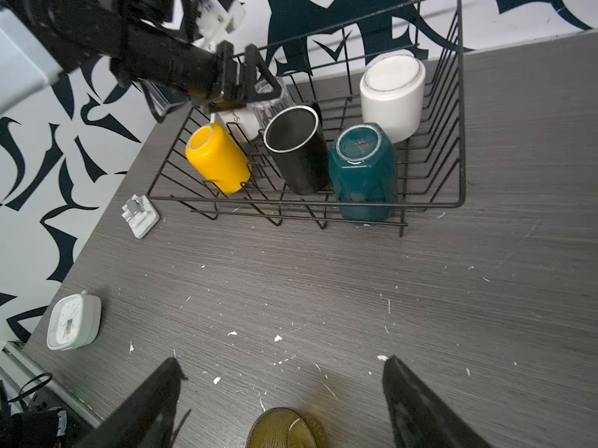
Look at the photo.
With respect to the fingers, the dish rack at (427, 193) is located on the right.
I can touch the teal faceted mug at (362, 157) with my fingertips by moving 0.086m right, 0.030m up and 0.202m forward.
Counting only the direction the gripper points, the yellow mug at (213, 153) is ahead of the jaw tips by 0.351m.
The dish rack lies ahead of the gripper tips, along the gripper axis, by 0.276m.
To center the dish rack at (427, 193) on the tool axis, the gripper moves 0.210m right and 0.034m down.
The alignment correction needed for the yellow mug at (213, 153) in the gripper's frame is 0.108m left and 0.004m up.
